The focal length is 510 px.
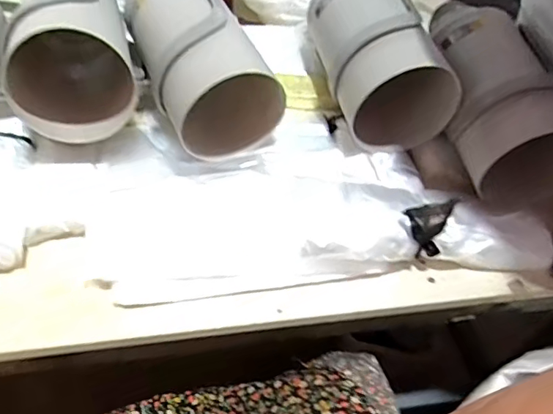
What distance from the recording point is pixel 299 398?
0.594 metres

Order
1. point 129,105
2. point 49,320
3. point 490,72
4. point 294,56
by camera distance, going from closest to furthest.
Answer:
point 49,320, point 129,105, point 490,72, point 294,56

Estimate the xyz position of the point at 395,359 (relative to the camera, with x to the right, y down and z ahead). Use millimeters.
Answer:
(283, 366, 1192)

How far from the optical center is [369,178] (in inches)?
29.77

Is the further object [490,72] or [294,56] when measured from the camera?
[294,56]

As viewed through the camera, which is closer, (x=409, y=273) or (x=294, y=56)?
(x=409, y=273)

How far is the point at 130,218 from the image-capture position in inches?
26.42

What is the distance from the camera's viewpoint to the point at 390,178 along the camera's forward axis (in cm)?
77.0

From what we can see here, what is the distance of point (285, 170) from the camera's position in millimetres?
715

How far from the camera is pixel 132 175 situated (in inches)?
27.38

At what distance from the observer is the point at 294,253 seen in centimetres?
64.9

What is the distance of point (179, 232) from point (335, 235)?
0.672 ft

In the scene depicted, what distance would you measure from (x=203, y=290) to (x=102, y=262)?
0.457 feet

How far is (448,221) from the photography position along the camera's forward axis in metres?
0.705

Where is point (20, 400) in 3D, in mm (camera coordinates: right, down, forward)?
(-569, 429, 1041)

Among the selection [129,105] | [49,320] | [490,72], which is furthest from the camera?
[490,72]

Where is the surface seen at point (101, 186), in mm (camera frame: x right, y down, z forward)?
(-242, -28, 689)

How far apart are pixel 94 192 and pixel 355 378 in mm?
421

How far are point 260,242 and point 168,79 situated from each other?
0.263m

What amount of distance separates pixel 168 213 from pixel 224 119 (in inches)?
6.36

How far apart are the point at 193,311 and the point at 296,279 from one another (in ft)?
0.466

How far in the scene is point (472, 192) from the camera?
0.784 meters

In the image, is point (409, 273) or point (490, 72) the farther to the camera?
point (490, 72)
